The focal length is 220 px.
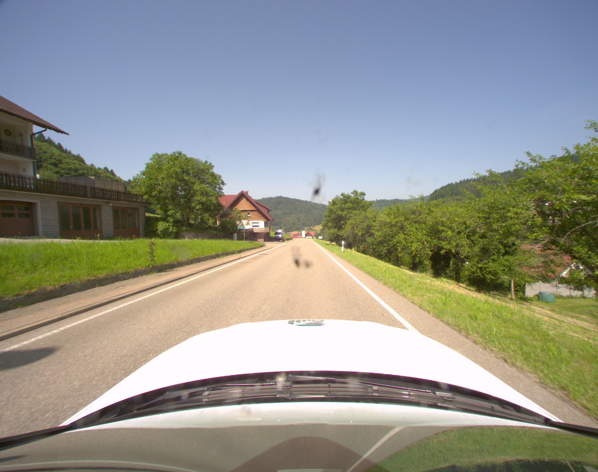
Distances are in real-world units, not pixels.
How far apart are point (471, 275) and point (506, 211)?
12958 mm

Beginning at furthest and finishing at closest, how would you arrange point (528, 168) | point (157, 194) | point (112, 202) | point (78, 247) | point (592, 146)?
point (157, 194) → point (112, 202) → point (78, 247) → point (528, 168) → point (592, 146)

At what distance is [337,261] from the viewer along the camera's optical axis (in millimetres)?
13071

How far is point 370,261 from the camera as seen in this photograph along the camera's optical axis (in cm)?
1225

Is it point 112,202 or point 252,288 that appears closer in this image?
point 252,288

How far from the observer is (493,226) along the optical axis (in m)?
6.28

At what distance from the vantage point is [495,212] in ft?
21.4

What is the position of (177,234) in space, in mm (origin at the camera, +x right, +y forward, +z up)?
(-17161, 30591, 69)

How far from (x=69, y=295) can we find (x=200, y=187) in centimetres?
2647

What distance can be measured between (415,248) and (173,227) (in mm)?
28922

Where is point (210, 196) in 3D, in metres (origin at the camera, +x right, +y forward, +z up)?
(-12.71, 30.82, 5.22)

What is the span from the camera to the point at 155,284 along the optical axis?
7.03m

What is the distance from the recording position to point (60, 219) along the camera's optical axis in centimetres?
1897

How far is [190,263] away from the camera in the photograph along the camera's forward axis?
39.7ft

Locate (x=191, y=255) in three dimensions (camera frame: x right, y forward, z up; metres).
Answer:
(-6.25, 12.55, -1.16)

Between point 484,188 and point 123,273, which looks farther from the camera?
point 123,273

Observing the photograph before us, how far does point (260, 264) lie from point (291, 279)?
4.91 m

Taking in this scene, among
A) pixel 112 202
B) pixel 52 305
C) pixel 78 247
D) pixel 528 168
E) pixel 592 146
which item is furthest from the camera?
pixel 112 202

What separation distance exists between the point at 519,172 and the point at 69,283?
1370cm

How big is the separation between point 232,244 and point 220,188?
17183 mm

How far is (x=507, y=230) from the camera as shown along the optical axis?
697 centimetres

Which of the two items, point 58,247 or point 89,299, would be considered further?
point 58,247

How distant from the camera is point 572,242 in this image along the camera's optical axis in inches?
242
